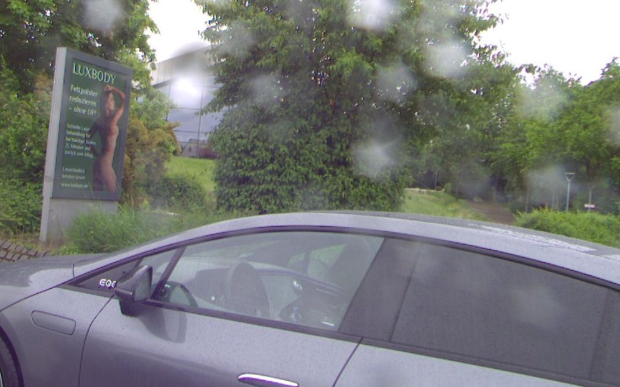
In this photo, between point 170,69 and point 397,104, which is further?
point 170,69

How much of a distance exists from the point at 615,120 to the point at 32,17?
37.6 metres

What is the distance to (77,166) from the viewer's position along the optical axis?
805 cm

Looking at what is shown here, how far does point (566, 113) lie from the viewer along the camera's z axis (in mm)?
46263

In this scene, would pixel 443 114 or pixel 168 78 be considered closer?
pixel 443 114

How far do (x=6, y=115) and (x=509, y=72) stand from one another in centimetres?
746

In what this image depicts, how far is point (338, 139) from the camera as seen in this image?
25.0ft

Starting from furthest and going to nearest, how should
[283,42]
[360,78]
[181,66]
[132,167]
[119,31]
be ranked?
1. [181,66]
2. [119,31]
3. [132,167]
4. [360,78]
5. [283,42]

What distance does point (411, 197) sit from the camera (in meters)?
8.42

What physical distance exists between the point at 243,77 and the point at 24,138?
395 centimetres

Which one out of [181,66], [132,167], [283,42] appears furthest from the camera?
[181,66]

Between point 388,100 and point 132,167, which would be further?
point 132,167

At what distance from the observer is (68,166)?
26.0 feet

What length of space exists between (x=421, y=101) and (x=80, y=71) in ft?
14.6

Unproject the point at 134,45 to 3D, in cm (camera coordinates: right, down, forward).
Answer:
(-417, -339, 1408)

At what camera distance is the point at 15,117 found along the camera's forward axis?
9.52 metres

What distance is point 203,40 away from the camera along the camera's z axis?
8.20 m

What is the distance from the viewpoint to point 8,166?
9156 millimetres

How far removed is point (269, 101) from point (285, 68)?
0.78m

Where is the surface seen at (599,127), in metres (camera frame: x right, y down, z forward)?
(16.93, -3.87, 39.57)

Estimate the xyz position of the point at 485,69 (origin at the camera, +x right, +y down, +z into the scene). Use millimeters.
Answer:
(1959, -1362, 7334)

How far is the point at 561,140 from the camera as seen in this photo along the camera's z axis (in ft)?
139

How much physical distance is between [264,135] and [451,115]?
229 cm
